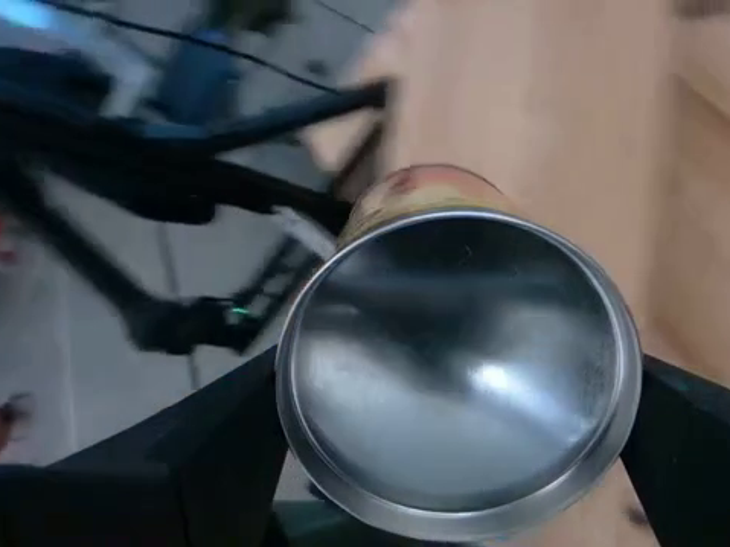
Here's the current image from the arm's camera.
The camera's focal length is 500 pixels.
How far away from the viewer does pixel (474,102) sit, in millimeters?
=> 335 mm or so.
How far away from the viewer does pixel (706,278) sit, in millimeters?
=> It's 338 mm away.
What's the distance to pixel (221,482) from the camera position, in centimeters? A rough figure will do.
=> Looks like 7 cm.
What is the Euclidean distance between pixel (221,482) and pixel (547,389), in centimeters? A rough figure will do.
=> That's roughly 6 cm.
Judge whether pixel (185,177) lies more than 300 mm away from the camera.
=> Yes.
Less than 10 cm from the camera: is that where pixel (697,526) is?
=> Yes.
